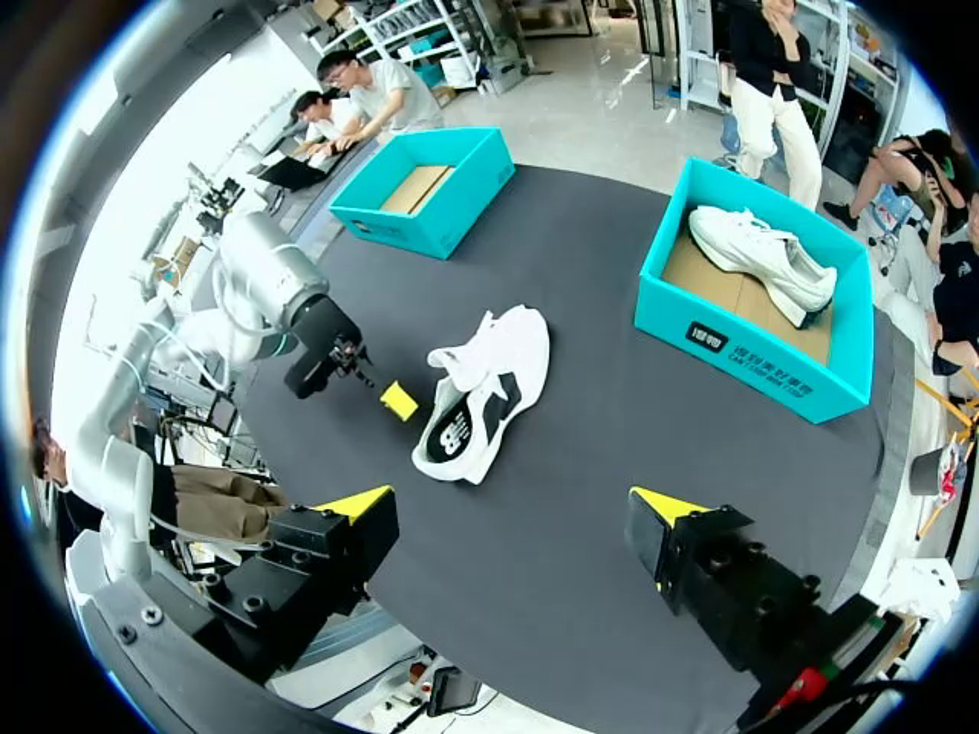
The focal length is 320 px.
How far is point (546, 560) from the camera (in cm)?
41.4
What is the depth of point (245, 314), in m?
0.326
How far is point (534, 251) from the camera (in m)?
0.575
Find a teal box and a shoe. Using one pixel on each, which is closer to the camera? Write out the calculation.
Teal box: at (474, 152), depth ≈ 52.9 cm
Shoe: at (497, 373), depth ≈ 44.8 cm
Compare the depths: 44.8 < 52.9
Closer to the camera: shoe
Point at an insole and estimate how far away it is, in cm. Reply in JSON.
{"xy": [450, 436], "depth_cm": 44.4}
